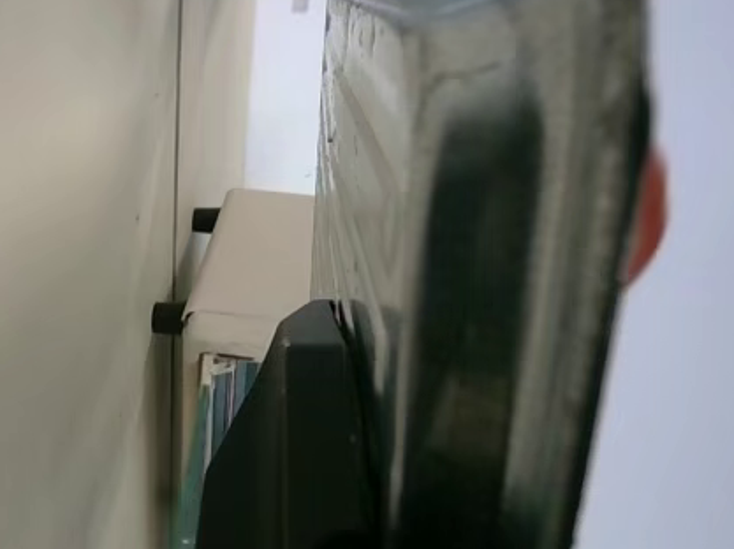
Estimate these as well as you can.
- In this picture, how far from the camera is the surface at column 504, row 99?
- 63mm
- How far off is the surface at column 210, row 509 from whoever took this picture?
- 61mm
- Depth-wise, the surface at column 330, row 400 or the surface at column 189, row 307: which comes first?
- the surface at column 330, row 400
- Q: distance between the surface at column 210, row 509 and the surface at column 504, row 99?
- 45mm
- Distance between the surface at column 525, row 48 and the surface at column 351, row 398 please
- 36mm
